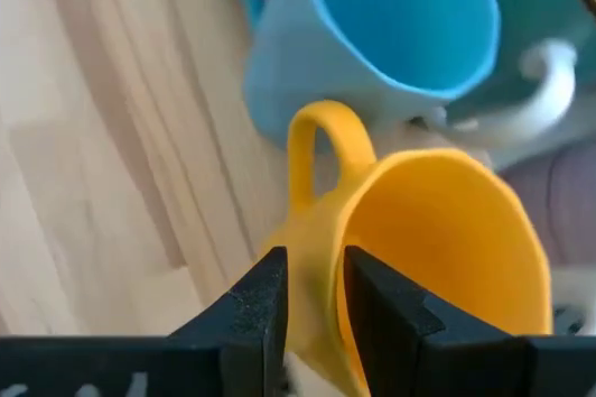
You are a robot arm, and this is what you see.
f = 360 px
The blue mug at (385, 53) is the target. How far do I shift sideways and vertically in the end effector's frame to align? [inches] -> You'd move 1.6 inches to the right and 2.3 inches up.
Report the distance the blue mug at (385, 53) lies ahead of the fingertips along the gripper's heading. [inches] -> 3.8 inches in the pointing direction.
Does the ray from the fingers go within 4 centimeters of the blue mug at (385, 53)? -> no
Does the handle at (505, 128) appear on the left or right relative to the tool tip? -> Pretty sure it's right.
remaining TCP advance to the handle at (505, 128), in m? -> Looks like 0.066 meters.
